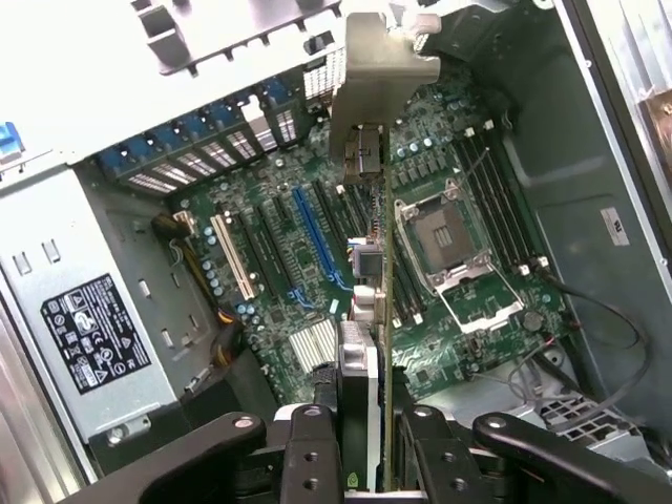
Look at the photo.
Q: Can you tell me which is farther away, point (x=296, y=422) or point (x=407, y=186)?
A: It would be point (x=407, y=186).
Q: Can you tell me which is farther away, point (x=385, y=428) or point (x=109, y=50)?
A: It would be point (x=109, y=50).
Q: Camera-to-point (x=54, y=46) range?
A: Depth: 417 mm.
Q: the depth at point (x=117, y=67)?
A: Close to 420 mm.
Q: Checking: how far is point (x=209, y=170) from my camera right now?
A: Looks like 379 mm.
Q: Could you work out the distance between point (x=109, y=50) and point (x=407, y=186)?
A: approx 335 mm
